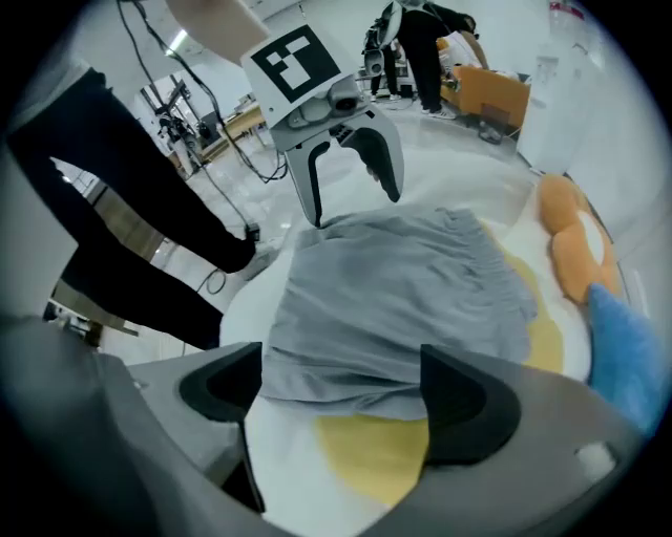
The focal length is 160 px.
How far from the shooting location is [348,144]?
161 mm

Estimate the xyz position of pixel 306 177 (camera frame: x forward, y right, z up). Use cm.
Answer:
(15.2, -3.2, 9.9)

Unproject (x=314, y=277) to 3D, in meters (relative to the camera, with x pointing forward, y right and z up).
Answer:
(0.208, -0.028, -0.008)

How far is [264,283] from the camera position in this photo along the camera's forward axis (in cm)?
26.7

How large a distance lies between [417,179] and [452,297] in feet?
0.79

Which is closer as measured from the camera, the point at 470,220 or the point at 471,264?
the point at 471,264

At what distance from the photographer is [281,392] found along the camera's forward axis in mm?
138

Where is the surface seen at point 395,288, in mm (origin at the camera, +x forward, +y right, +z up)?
(160, 62, -19)

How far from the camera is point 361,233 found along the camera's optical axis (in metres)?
0.23

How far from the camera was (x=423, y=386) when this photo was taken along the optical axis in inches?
2.58

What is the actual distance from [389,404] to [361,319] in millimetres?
82

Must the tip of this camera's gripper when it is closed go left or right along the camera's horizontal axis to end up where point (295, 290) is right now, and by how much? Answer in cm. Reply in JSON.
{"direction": "left", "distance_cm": 4.6}

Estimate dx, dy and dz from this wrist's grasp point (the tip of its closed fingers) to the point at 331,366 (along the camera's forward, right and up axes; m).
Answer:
(0.030, 0.003, -0.037)

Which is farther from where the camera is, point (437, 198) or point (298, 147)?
point (437, 198)

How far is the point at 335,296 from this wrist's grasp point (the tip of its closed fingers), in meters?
0.08

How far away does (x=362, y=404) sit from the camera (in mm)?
114

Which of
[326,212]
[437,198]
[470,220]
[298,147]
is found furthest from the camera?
[326,212]

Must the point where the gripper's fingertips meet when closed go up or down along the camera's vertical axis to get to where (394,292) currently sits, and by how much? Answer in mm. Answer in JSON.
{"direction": "up", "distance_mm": 31}

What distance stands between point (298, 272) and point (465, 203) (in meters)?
0.30

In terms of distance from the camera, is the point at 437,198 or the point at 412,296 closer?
the point at 412,296

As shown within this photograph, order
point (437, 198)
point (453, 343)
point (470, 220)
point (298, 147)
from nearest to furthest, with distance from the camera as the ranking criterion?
point (453, 343), point (298, 147), point (470, 220), point (437, 198)

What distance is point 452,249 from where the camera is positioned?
16.7 centimetres

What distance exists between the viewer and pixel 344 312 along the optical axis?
16.4cm

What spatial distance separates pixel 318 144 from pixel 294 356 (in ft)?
0.72

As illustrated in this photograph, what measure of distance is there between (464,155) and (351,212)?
321 millimetres

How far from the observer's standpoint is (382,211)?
0.25 metres

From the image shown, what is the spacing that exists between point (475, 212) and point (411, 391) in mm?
286
